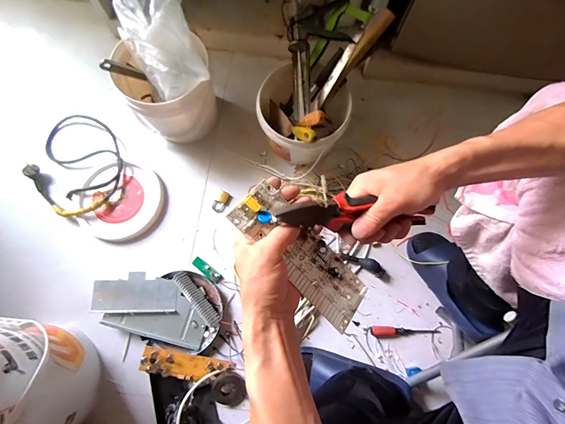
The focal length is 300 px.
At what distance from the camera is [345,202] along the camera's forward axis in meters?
0.329

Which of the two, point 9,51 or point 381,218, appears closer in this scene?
point 381,218

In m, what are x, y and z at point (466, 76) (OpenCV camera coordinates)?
(0.533, -0.393, 0.865)

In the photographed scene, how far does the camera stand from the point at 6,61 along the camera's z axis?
1009mm

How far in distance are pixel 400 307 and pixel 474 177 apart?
20.16 inches

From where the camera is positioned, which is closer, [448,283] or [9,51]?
[448,283]

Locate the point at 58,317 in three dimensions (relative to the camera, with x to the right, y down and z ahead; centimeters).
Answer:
(-53.3, 25.2, 71.2)

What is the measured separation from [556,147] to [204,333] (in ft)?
2.382

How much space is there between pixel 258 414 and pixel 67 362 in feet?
1.819

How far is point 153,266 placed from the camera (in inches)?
29.43

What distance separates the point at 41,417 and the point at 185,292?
325 mm

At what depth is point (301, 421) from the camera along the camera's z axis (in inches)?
10.70

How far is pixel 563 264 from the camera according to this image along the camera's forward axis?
0.377m

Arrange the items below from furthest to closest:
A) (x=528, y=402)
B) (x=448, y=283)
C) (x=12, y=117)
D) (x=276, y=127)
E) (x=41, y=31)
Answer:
(x=41, y=31), (x=12, y=117), (x=276, y=127), (x=448, y=283), (x=528, y=402)

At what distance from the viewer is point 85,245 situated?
766 millimetres

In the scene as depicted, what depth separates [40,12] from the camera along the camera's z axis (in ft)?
3.303

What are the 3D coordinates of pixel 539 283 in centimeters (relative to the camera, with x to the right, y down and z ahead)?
(34.6, 9.6, 40.1)

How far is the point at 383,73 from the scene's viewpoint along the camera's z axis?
885mm

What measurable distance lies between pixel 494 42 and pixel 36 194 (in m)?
1.474

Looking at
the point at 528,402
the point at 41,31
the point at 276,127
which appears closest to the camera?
the point at 528,402

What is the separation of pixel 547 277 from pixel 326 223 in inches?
12.26

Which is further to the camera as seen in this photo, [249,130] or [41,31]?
[41,31]

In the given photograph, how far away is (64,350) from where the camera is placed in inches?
24.41
